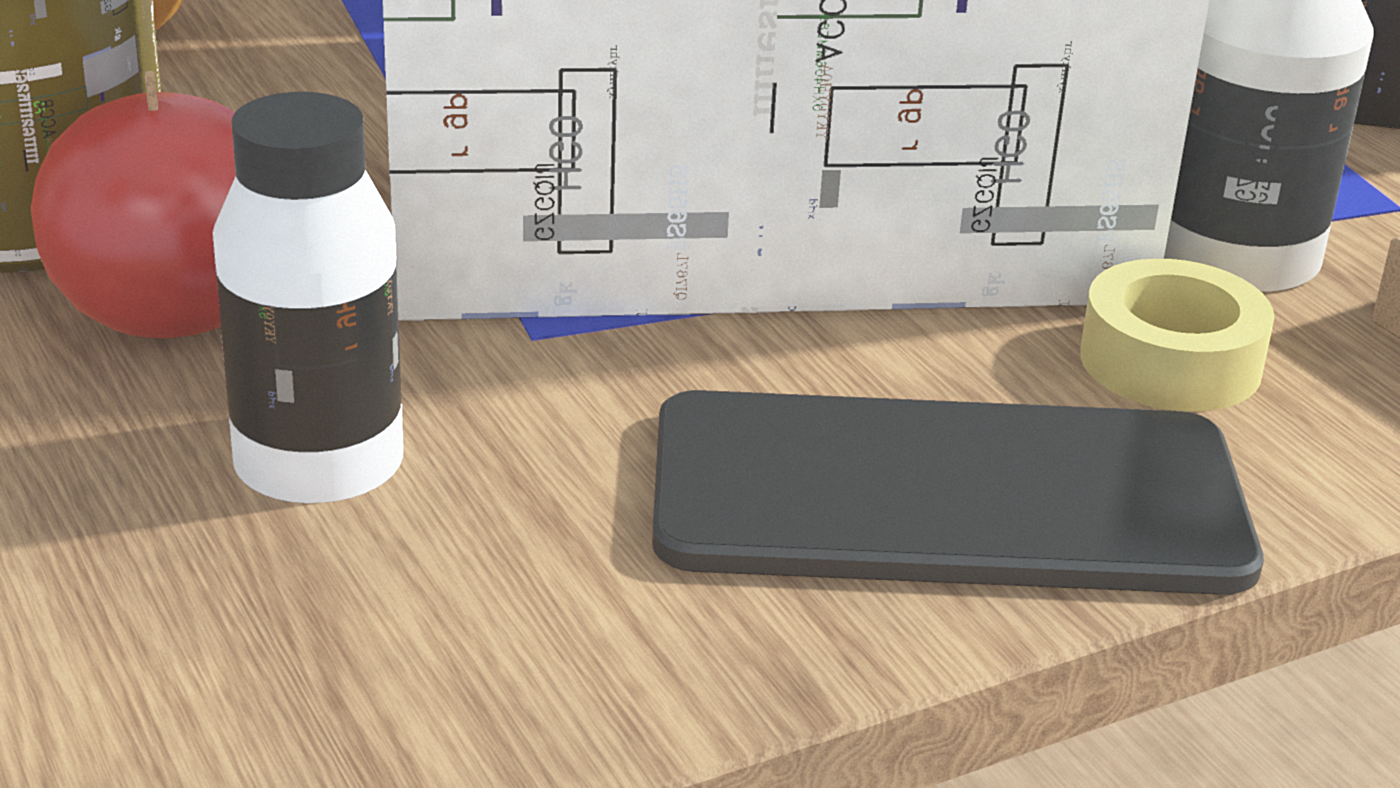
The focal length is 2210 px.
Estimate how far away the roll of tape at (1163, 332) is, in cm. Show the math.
Actual size ~ 4.9 cm
Edge pixels: (1085, 318), (1266, 351)
Size in the image = sqrt((1266 - 1085)**2 + (351 - 318)**2) = 184 px
Distance = focal length * actual size / size in the image = 2210 * 4.9 / 184 = 58.9 cm
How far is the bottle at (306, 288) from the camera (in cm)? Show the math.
Actual size ~ 10.0 cm
Edge pixels: (297, 92), (317, 502)
Size in the image = sqrt((317 - 297)**2 + (502 - 92)**2) = 410 px
Distance = focal length * actual size / size in the image = 2210 * 10.0 / 410 = 53.9 cm
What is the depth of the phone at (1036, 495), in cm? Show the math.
Actual size ~ 14.5 cm
Edge pixels: (655, 479), (1246, 504)
Size in the image = sqrt((1246 - 655)**2 + (504 - 479)**2) = 592 px
Distance = focal length * actual size / size in the image = 2210 * 14.5 / 592 = 54.1 cm
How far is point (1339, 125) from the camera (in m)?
0.63
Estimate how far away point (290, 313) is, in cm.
51.3
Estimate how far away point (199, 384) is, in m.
0.58
